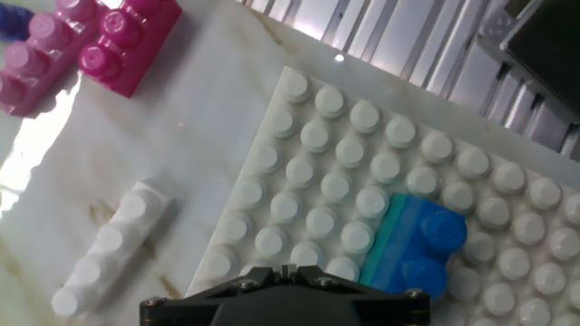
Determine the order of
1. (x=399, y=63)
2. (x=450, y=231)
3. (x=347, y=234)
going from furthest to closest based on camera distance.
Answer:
(x=399, y=63) → (x=347, y=234) → (x=450, y=231)

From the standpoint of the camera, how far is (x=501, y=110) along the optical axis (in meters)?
0.380

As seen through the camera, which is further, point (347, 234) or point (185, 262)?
point (185, 262)

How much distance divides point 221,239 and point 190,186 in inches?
2.44

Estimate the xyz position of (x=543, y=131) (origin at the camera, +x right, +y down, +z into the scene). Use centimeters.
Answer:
(23.2, -2.6, 38.1)

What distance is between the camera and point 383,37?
0.379m

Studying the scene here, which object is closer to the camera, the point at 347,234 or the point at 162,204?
the point at 347,234

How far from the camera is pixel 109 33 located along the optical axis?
0.314m

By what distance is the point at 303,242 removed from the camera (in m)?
0.334

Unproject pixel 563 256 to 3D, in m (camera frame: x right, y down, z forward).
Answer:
(0.222, 0.080, 0.337)

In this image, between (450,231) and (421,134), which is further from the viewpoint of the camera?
(421,134)

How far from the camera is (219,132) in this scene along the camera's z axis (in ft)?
1.212

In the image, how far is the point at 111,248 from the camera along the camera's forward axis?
1.082ft

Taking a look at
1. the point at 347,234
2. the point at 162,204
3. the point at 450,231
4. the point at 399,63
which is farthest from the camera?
the point at 399,63

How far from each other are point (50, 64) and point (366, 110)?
0.884 feet

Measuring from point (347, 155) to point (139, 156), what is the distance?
0.609 ft

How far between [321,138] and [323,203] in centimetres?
5.4

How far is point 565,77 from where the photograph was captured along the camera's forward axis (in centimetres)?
36.6

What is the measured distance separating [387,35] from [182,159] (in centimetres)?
21.9

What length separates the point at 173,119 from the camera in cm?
36.9

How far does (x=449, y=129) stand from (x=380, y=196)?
10.2 cm

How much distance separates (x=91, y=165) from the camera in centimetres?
36.7

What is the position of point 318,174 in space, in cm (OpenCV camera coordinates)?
(2.1, 1.2, 33.6)
